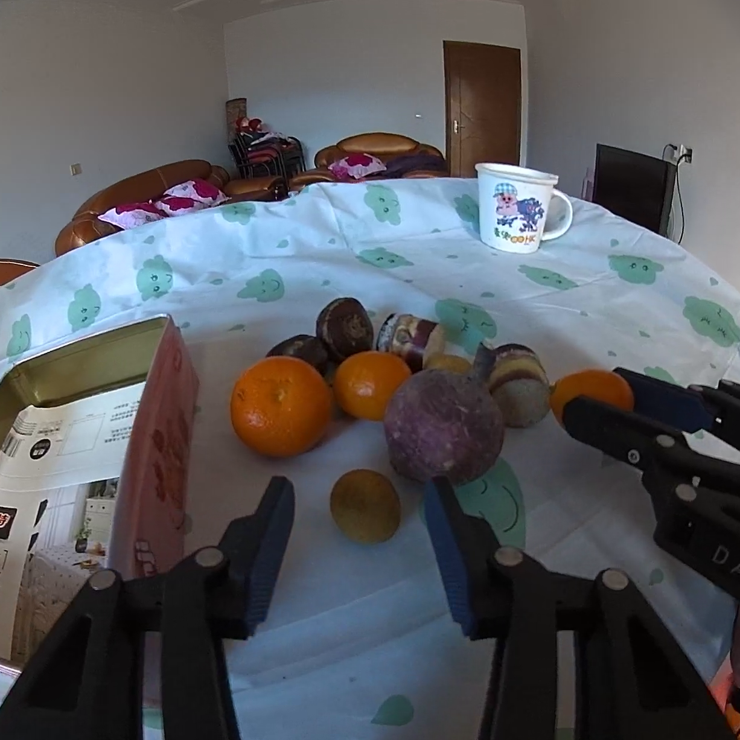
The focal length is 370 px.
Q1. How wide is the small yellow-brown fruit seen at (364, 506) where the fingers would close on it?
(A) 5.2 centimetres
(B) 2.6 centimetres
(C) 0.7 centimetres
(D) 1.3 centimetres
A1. (B) 2.6 centimetres

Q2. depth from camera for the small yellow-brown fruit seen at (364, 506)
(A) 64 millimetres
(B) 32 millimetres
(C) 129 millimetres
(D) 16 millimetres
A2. (C) 129 millimetres

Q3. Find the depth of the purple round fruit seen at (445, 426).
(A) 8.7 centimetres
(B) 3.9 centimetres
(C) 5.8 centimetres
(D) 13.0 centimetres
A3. (D) 13.0 centimetres

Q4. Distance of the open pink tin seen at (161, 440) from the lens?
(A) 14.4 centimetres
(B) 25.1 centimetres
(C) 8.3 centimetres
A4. (A) 14.4 centimetres

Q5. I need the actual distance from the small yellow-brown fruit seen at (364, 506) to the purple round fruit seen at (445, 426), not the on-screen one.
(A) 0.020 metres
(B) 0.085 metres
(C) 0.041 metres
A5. (C) 0.041 metres

